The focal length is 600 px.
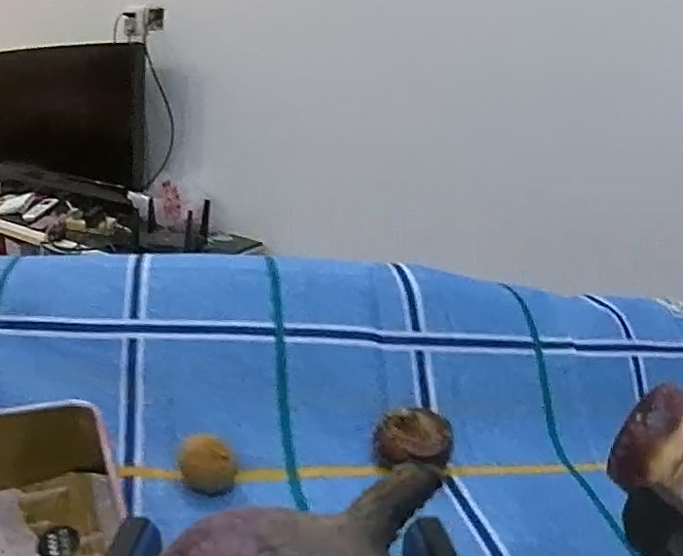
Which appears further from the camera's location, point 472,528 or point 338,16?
point 338,16

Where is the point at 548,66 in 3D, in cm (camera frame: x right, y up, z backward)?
(45.8, 47.8, -121.3)

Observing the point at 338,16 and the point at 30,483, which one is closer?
the point at 30,483

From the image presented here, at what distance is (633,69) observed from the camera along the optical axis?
1.122m

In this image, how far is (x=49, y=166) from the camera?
1822 mm

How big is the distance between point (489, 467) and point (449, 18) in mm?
1224

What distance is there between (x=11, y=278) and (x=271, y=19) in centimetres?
137.0

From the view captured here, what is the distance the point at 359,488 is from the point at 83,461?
0.129 meters

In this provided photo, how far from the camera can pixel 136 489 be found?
0.809 ft

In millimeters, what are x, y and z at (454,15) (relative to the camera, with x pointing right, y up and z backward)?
(268, 615, -1277)

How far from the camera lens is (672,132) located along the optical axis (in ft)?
3.655

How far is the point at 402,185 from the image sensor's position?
144.5cm

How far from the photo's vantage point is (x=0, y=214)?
168.9 cm

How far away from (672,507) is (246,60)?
1603 millimetres

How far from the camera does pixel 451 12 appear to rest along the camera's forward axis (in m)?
1.278

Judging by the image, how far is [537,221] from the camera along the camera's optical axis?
1.311 metres

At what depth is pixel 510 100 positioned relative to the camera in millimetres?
1273

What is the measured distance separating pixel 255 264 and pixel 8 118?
197.2 cm

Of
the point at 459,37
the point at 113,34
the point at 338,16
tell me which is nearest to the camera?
the point at 459,37

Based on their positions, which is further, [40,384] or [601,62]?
[601,62]

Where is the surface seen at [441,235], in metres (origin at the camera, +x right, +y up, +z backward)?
(0.242, 0.106, -1.428)

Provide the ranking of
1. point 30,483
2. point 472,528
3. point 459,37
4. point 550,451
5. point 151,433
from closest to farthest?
point 30,483 < point 472,528 < point 151,433 < point 550,451 < point 459,37

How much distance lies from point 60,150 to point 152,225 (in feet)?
1.775
